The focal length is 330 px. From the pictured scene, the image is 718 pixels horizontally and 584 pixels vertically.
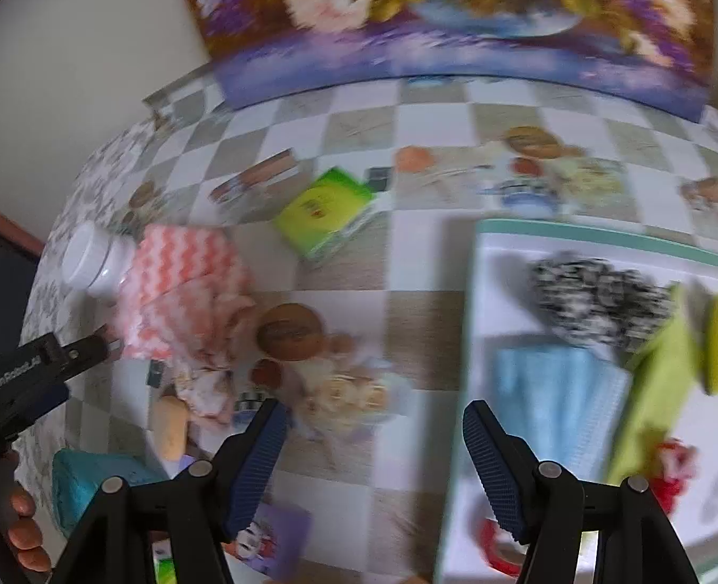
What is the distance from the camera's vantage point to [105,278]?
184 mm

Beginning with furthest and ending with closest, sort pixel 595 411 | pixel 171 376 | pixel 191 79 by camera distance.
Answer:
pixel 191 79, pixel 171 376, pixel 595 411

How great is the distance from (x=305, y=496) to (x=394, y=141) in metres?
0.274

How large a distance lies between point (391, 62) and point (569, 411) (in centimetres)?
33.5

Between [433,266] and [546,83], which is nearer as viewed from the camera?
[433,266]

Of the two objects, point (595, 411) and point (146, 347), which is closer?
point (595, 411)

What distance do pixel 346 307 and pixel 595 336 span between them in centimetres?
15.2

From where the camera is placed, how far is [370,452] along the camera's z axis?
0.576ft

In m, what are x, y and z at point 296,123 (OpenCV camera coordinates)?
(-0.064, -0.171, 0.294)

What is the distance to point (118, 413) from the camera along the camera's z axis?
0.234 metres

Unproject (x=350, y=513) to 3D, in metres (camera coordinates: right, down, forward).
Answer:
(-0.006, 0.133, 0.164)

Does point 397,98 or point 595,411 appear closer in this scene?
point 595,411

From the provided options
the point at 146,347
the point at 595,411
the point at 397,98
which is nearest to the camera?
the point at 595,411

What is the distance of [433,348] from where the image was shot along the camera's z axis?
7.41 inches

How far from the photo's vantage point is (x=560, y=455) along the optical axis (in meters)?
0.120

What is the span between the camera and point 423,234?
0.708 feet

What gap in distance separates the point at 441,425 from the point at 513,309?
0.081 m

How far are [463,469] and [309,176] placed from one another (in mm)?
244

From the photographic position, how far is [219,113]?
351mm

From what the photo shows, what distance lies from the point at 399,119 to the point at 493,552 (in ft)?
1.080

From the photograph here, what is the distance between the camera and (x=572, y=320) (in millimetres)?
135

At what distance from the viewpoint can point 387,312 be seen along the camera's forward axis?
0.203m

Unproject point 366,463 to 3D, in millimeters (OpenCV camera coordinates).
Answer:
(4, 101, 174)
